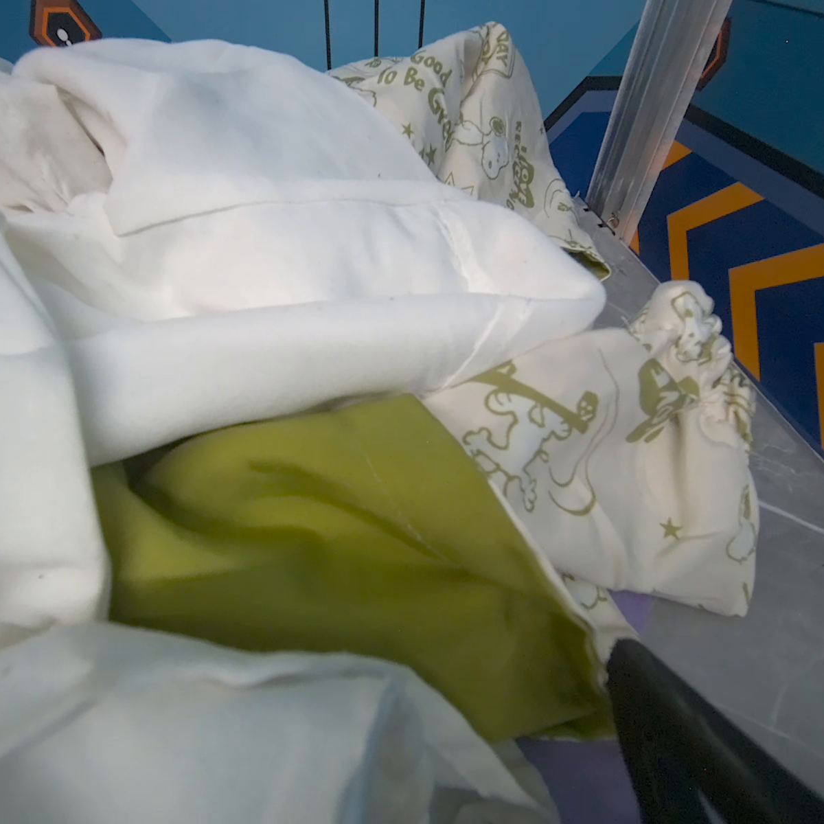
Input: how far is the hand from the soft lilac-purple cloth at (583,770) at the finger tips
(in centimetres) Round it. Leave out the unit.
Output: 10
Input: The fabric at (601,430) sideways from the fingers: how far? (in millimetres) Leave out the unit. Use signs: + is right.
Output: 67
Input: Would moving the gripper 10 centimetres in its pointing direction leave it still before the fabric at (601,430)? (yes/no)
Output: no
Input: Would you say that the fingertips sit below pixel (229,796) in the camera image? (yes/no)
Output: no
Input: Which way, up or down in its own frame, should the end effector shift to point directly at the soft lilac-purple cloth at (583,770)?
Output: down
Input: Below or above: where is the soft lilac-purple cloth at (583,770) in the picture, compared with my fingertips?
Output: below
